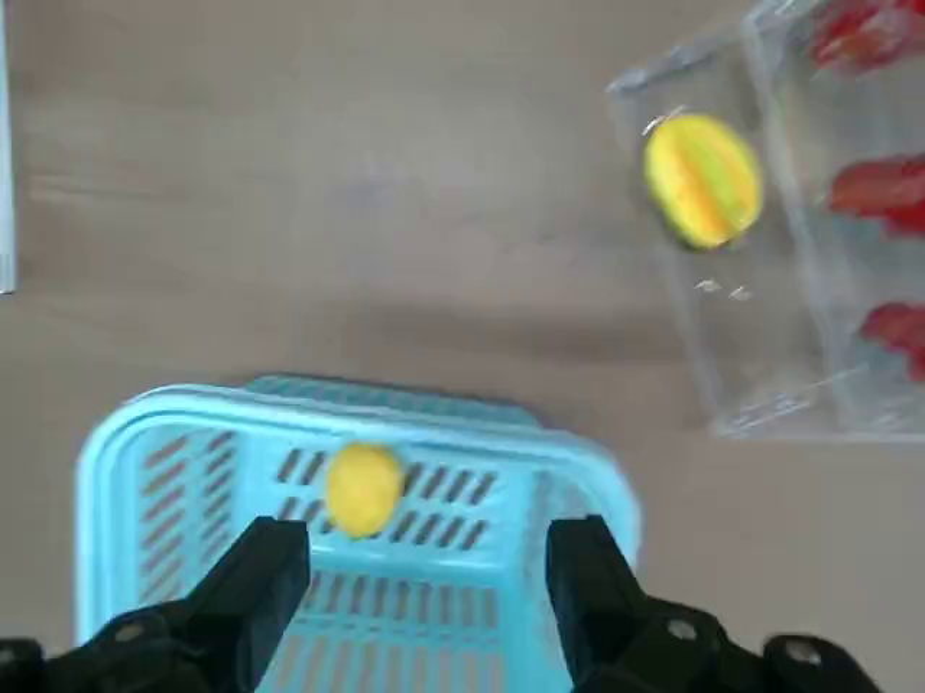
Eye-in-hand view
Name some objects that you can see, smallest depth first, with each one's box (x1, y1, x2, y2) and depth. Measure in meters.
1. red object: [828, 154, 925, 237], 0.325 m
2. red object: [874, 310, 922, 351], 0.371 m
3. red object: [860, 302, 913, 339], 0.390 m
4. yellow oval fruit: [643, 114, 763, 250], 0.400 m
5. yellow ball: [325, 443, 403, 539], 0.449 m
6. clear plastic container: [0, 1, 17, 295], 0.455 m
7. clear plastic container: [608, 1, 925, 437], 0.483 m
8. light blue plastic basket: [77, 377, 640, 693], 0.492 m

